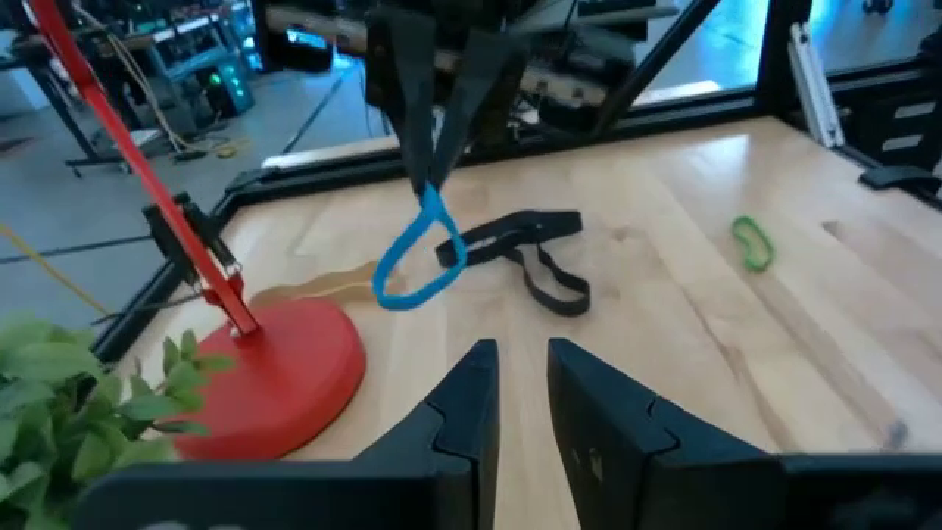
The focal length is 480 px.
> Along the approach direction, how far must the gripper still advance to reach the plant?
A. 31 millimetres B. 61 millimetres
B
> Which way should you move, and how far in each direction, so you point directly at the plant?
A. left by 176 millimetres, then down by 75 millimetres B. left by 176 millimetres, then up by 75 millimetres C. right by 176 millimetres, then up by 75 millimetres D. right by 176 millimetres, then down by 75 millimetres
A
